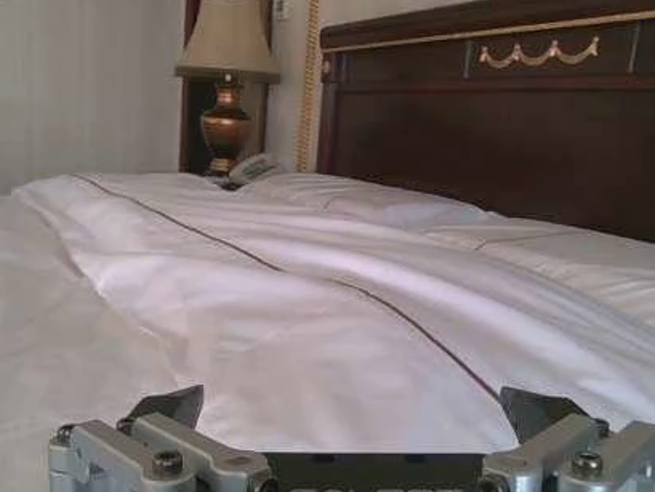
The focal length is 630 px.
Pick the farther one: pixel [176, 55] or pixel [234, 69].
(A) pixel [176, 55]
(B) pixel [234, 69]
(A) pixel [176, 55]
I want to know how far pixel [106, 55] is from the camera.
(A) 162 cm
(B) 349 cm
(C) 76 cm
(B) 349 cm
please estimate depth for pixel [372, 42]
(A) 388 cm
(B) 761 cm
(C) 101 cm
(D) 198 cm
(D) 198 cm
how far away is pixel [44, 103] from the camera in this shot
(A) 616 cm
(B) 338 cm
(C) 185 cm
(B) 338 cm
